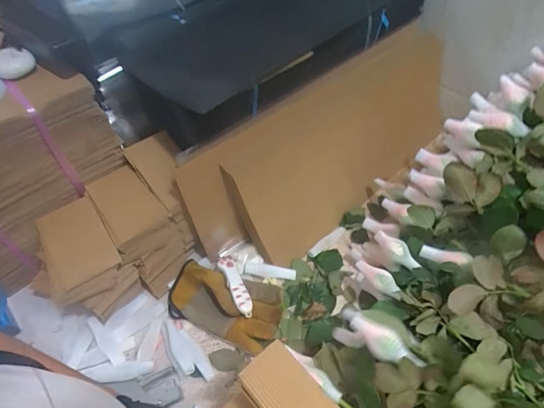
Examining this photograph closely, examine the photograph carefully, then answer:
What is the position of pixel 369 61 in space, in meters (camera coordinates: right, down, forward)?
(0.194, -0.284, 0.710)

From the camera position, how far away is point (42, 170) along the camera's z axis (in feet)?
1.700

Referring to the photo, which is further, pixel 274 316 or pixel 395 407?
pixel 274 316

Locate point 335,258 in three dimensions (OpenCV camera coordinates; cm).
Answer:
(11.8, 10.1, 66.3)

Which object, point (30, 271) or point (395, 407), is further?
point (30, 271)

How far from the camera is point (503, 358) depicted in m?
0.451

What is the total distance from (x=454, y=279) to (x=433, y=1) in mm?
574

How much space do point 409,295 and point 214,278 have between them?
0.312 meters

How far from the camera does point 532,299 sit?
46.3 cm

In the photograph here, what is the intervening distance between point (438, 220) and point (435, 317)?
0.145 m

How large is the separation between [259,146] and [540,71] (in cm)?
45.0

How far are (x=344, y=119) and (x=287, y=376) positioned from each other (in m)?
0.426

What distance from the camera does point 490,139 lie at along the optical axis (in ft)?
1.589

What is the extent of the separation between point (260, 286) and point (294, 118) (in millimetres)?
281

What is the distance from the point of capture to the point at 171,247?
0.605 m

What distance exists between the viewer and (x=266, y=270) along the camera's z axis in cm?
63.2

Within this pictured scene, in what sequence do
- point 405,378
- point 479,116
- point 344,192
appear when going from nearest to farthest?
point 405,378 < point 479,116 < point 344,192

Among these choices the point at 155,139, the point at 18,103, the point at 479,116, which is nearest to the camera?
the point at 18,103

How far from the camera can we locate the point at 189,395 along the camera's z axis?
0.526 m

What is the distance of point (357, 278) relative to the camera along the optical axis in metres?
0.642

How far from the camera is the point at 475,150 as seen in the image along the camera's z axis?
0.536 meters

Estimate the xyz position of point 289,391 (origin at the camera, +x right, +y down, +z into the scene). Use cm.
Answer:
(1.7, 18.4, 34.9)

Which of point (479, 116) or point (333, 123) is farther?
point (333, 123)
